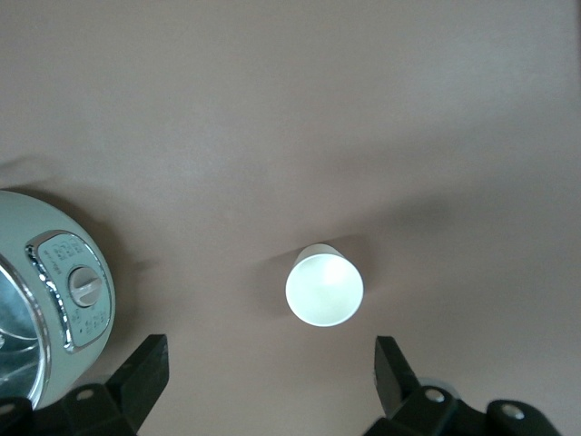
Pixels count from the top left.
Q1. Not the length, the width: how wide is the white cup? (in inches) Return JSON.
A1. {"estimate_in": 3.1}

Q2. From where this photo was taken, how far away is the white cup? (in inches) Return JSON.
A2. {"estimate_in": 13.9}

